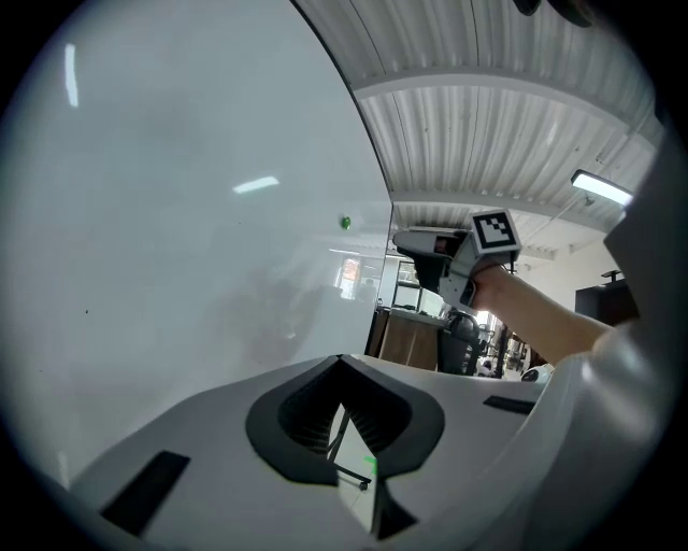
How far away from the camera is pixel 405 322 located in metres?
1.931

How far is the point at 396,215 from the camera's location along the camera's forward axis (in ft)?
10.513

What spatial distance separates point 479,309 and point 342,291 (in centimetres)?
30.0

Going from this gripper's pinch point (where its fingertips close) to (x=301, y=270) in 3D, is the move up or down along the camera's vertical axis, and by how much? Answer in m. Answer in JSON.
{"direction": "up", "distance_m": 0.058}

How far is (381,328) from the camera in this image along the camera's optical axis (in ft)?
6.975

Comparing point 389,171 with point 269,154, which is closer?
point 269,154

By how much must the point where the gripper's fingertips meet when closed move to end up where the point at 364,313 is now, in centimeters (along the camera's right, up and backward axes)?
(8.2, -10.7, -52.2)

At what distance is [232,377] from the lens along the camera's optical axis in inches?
6.39

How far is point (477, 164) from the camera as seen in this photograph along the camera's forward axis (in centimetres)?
139.8

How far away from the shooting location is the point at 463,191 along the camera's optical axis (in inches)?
75.78

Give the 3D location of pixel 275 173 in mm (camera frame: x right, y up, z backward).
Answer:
(-86, 129, -183)

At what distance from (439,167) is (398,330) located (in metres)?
2.179

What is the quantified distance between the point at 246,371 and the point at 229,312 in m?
0.093

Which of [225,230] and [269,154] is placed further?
[269,154]

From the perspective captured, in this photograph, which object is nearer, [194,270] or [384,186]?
[194,270]

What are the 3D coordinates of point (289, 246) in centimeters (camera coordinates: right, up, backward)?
(-7.7, 3.9, -23.1)

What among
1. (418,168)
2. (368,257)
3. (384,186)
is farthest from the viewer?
(418,168)

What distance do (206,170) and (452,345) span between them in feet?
4.648

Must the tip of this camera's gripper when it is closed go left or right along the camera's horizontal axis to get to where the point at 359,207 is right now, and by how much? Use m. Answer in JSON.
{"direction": "right", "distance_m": 0.041}

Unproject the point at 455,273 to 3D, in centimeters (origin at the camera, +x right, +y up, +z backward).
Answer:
(16.2, -0.1, -20.6)

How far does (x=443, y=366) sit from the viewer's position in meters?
1.082

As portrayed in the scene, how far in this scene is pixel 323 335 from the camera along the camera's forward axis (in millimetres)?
359

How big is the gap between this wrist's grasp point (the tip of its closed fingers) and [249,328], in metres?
0.147

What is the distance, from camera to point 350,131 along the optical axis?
0.328 meters

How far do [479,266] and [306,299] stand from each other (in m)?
0.276

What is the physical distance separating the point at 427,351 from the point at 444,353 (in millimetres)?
729

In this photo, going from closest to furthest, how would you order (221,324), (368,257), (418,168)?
1. (221,324)
2. (368,257)
3. (418,168)
